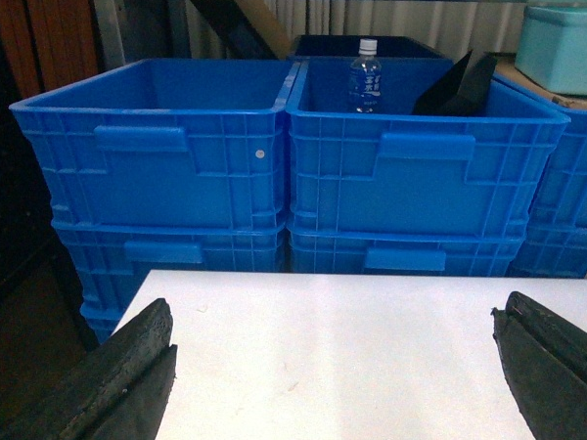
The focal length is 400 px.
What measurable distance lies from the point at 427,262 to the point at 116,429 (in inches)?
18.88

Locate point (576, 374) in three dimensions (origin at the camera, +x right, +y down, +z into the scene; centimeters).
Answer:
(5.7, 3.1, 7.7)

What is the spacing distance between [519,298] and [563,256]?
553 mm

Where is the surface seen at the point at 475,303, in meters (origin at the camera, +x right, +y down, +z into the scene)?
(0.219, 0.101, 0.467)

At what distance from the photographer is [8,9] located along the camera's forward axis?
2.482 ft

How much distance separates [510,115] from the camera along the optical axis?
535 millimetres

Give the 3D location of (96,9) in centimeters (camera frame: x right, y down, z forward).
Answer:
(-34.0, -36.5, 69.0)

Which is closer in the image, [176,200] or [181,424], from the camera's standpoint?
[181,424]

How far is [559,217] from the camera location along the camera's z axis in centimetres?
51.8

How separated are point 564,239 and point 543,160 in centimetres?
14.9

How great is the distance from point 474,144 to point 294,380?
31.0 cm

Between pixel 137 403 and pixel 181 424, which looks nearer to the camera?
pixel 137 403

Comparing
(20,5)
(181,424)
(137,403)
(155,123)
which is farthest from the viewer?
(20,5)

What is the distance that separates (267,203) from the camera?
0.49m

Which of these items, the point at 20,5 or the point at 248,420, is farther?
the point at 20,5

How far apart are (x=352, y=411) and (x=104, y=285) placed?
405 mm

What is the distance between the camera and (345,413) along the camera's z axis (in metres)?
0.34

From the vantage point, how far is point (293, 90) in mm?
535

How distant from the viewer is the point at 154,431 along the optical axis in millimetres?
92

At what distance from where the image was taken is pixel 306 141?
1.479ft

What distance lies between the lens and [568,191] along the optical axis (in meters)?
0.50

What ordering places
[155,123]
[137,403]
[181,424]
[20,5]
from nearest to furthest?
[137,403] → [181,424] → [155,123] → [20,5]

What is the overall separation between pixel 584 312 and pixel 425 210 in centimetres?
21.9
